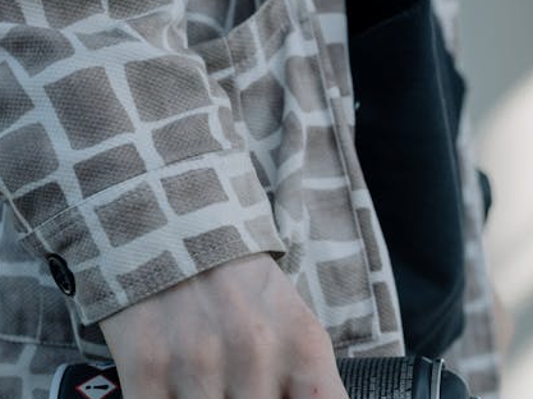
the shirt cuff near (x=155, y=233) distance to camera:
72.5 cm
